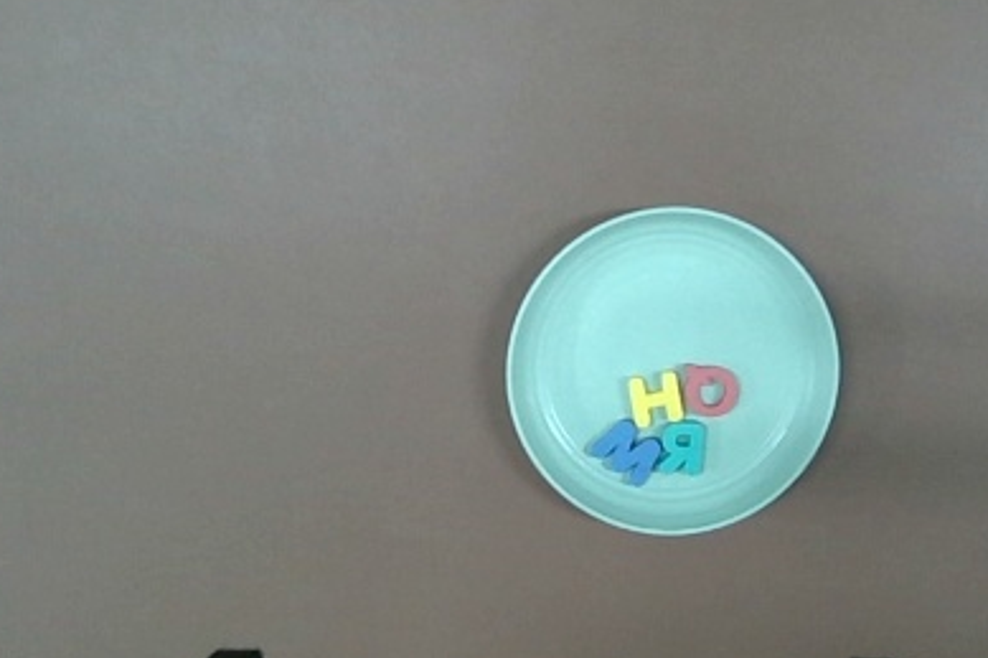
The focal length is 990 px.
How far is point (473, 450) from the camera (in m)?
0.618
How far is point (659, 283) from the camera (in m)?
0.604
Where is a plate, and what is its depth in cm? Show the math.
Pixel: (689, 301)
Opposite edges: (556, 487), (789, 254)
Span in pixels = sqrt((789 - 556)^2 + (487 - 254)^2) = 330 px
Physical span ≈ 19.9 cm
Distance = focal length * physical span / span in pixels = 990 * 19.9 / 330 = 59.7 cm
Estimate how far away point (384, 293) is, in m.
0.600
